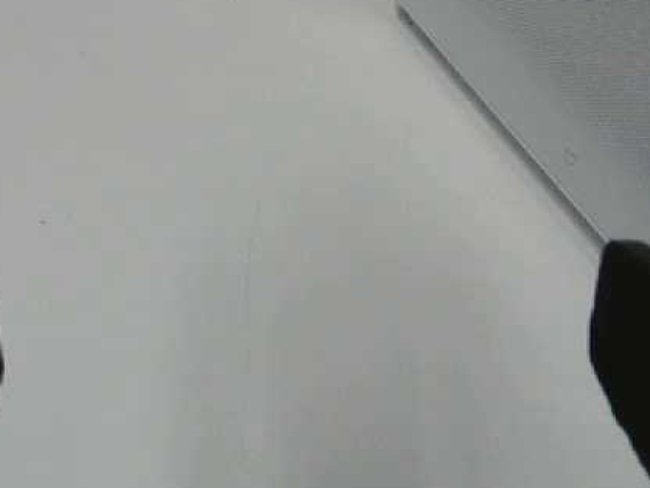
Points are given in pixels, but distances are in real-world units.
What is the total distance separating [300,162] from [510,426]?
0.191m

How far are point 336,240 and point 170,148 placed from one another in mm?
121

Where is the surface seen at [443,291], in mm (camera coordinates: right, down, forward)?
(65, 26, 429)

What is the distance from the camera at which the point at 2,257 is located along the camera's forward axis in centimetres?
42.0

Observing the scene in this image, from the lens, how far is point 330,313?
41.7cm

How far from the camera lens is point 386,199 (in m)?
0.460

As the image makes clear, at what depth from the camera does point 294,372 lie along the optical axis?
0.397 metres

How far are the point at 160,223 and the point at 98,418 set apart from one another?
0.377 feet

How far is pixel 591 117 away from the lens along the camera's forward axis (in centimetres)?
40.9

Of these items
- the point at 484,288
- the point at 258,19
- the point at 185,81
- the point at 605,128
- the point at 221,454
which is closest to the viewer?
the point at 221,454

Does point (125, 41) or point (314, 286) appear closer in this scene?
point (314, 286)

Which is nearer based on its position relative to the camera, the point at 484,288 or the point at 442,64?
the point at 484,288

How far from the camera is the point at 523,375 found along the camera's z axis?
40.6 centimetres

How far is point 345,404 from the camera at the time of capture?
390mm

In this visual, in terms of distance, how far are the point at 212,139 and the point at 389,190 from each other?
11.6cm

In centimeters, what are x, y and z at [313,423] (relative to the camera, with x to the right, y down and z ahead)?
(-0.6, 8.6, 38.4)

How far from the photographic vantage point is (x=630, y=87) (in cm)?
37.5

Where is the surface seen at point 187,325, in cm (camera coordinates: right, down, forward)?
(-7.2, 4.2, 40.6)

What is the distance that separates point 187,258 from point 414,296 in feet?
0.417

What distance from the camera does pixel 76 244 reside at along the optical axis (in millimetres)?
428

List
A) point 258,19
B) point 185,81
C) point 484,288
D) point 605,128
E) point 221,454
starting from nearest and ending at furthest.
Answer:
1. point 221,454
2. point 605,128
3. point 484,288
4. point 185,81
5. point 258,19

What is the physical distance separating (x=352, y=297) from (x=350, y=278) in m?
0.011

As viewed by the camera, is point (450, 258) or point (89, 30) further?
point (89, 30)
